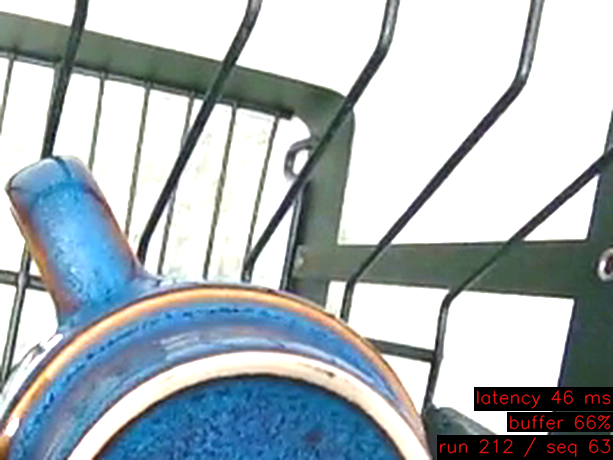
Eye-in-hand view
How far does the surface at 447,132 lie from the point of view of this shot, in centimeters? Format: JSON {"value_cm": 41.7}
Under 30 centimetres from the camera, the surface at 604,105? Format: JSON {"value": false}
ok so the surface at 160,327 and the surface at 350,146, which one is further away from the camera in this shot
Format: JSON {"value": "surface at 350,146"}
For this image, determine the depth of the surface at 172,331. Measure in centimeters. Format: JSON {"value_cm": 11.0}
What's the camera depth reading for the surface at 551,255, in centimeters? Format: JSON {"value_cm": 18.3}
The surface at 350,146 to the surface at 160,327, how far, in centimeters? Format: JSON {"value_cm": 28.5}
